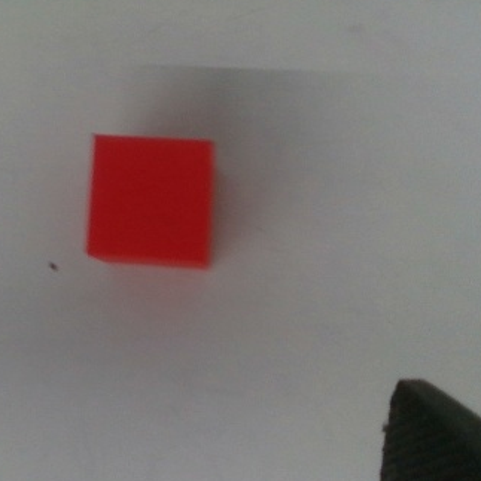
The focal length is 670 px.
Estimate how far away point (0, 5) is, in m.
0.340
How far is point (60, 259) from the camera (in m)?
0.326
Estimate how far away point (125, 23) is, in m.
0.334
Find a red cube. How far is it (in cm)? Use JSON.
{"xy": [149, 201], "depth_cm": 27.8}
